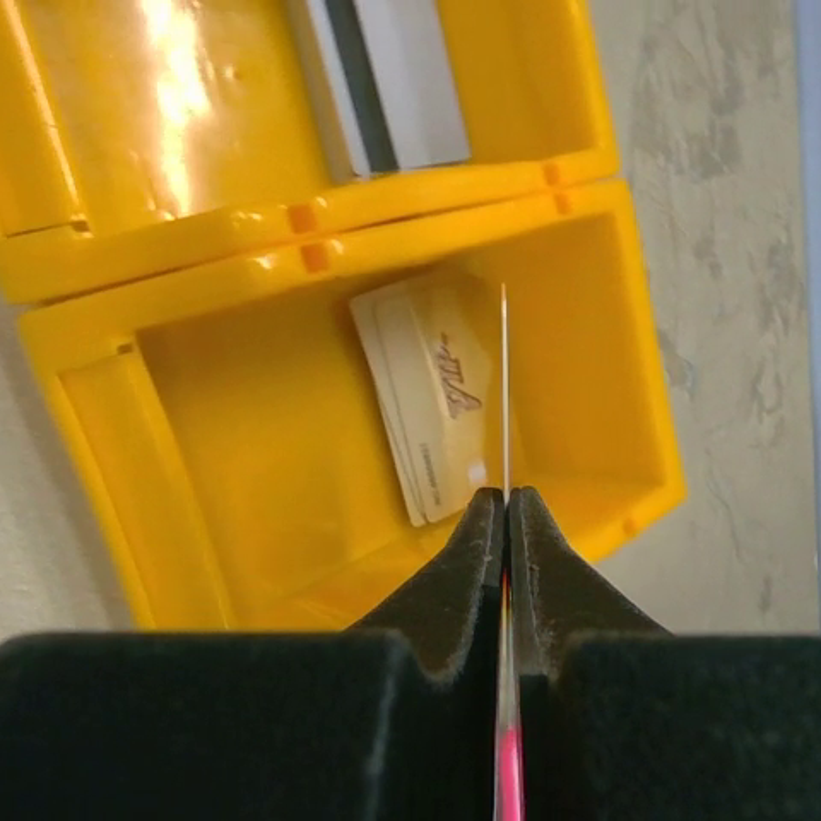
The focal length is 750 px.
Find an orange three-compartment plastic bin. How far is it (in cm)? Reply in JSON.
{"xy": [183, 247], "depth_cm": 16.6}
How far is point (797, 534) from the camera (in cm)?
49.1
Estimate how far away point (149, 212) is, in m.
0.223
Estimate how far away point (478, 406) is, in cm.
29.6
